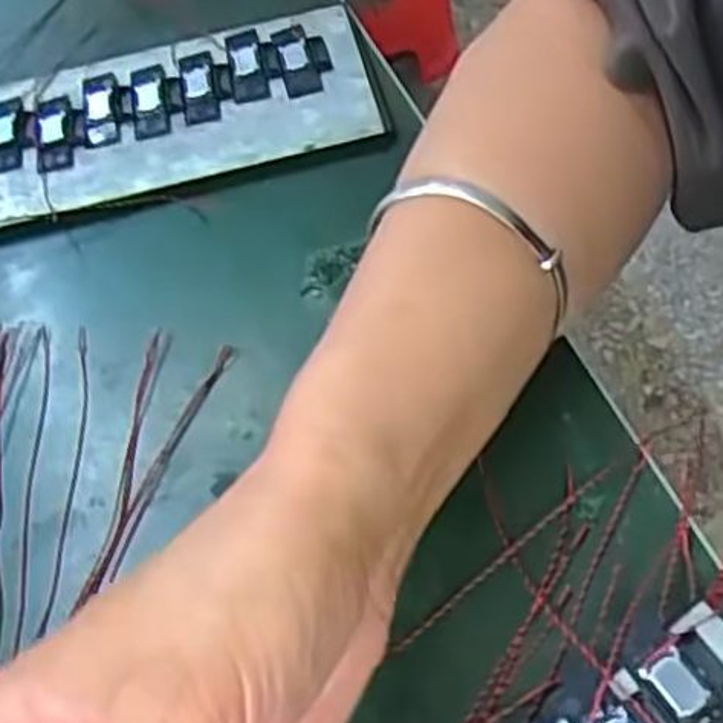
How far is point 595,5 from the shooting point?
0.313 metres

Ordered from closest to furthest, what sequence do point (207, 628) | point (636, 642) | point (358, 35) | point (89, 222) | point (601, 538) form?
point (207, 628) < point (636, 642) < point (601, 538) < point (89, 222) < point (358, 35)

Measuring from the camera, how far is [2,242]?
380 mm

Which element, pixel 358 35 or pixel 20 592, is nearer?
pixel 20 592

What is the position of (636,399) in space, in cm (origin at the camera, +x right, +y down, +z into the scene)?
(32.4, 4.5, 117.2)

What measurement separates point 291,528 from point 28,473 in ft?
0.501

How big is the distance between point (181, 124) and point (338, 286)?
0.104 metres

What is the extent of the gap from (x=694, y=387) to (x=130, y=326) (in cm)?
95.5

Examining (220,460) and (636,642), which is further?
(220,460)

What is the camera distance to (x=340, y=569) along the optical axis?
20.9 centimetres

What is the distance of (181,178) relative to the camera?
1.264 ft

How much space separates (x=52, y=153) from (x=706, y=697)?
0.305m

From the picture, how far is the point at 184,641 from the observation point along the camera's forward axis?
7.28 inches

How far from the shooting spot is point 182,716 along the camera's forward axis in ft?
0.581

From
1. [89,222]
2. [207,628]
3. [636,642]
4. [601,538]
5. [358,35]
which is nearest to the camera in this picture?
[207,628]

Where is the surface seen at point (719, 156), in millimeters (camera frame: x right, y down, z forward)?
(110, -63, 309)

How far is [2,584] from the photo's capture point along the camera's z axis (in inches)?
12.07

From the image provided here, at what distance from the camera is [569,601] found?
0.928ft

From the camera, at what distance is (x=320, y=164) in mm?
385

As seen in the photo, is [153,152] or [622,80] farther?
[153,152]

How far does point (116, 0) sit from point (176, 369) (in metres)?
0.200

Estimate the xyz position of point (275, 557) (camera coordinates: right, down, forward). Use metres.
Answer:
(-0.018, 0.040, 0.202)

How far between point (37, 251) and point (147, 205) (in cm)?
4.5
